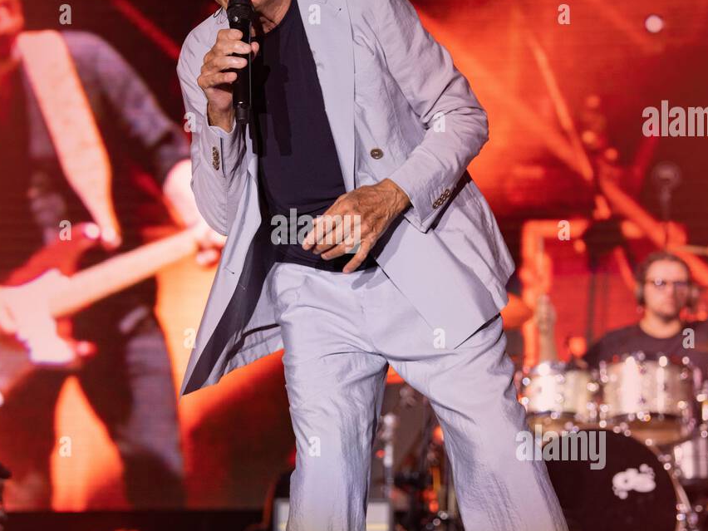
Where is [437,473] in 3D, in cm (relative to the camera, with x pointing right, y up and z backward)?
(38, -96, -549)

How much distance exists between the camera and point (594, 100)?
5738 mm

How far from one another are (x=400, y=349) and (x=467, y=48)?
372 centimetres

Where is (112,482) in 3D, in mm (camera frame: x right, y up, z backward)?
(-1141, -1026, -5595)

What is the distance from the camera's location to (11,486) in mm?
5541

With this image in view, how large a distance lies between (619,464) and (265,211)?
3.08 m

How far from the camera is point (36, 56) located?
5781 mm

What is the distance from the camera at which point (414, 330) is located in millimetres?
2245

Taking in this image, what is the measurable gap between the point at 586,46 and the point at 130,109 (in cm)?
222

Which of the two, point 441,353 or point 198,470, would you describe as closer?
point 441,353

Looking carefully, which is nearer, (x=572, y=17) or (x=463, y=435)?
(x=463, y=435)

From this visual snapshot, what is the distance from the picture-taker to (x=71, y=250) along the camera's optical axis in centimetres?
570

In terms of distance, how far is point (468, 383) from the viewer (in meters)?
2.21

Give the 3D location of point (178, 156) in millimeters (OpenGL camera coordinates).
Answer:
(-854, 529, -5767)

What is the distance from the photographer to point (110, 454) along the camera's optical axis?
561cm

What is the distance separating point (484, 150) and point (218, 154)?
363cm

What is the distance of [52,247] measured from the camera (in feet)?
18.7

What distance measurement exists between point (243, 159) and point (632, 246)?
12.0ft

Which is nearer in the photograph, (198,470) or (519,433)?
(519,433)

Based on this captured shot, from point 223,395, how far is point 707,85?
2.72 m

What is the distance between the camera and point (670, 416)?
5204 mm
